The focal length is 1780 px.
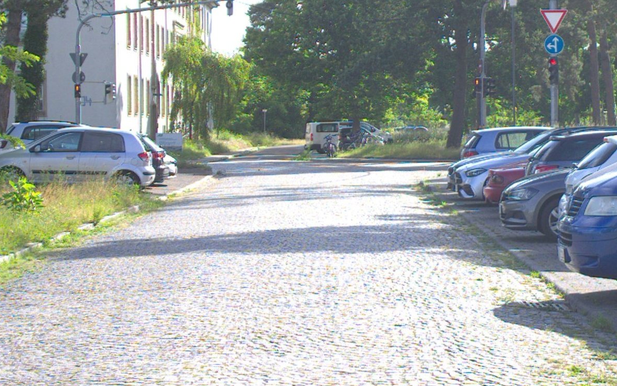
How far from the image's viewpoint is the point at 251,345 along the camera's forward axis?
12.5 m

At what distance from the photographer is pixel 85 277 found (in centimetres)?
1852

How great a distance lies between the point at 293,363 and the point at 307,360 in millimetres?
132

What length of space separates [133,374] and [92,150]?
27803mm

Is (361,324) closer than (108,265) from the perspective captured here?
Yes

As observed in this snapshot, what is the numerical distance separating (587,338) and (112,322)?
371cm

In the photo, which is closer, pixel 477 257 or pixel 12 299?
pixel 12 299

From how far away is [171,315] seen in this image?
47.6 feet

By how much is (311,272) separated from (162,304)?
347 centimetres

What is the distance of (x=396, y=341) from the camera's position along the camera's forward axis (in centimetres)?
1290

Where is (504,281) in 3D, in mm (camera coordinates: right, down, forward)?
(2003, 896, 18172)

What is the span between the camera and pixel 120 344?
41.3 ft

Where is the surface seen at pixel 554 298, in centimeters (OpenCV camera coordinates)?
(234, 100, 1688)

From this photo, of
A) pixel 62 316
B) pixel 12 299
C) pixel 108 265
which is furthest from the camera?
pixel 108 265

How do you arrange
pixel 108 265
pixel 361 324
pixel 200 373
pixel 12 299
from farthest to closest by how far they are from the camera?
pixel 108 265, pixel 12 299, pixel 361 324, pixel 200 373

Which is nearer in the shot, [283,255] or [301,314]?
[301,314]

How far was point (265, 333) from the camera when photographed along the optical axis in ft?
42.9

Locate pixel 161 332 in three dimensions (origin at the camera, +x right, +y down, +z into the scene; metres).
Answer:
(-1.09, 1.03, 13.22)

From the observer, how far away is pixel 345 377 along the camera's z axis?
36.5 feet

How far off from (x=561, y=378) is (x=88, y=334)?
12.6ft

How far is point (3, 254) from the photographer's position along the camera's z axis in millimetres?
20433

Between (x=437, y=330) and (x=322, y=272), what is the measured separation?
4782 millimetres

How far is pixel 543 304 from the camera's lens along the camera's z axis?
16448 millimetres
